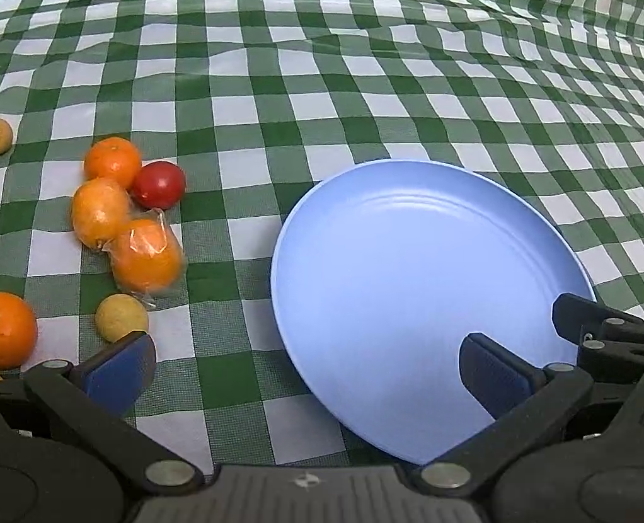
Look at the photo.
Input: the green checked cloth at pixel column 386, row 54 or the light blue plate at pixel column 418, row 281 nearer to camera
Use a full sentence.
Output: Comparing the green checked cloth at pixel column 386, row 54 with the light blue plate at pixel column 418, row 281, the nearer to the camera is the light blue plate.
Input: Looking at this photo, is the point at column 217, row 348 or the point at column 322, row 135 farther from where the picture was taken? Use a full sentence.
Output: Out of the point at column 217, row 348 and the point at column 322, row 135, the one further from the camera is the point at column 322, row 135.
Input: Find the depth of the point at column 267, row 195. (in centimeters) Use a full sentence.
Output: The point at column 267, row 195 sits 29.5 centimeters from the camera.
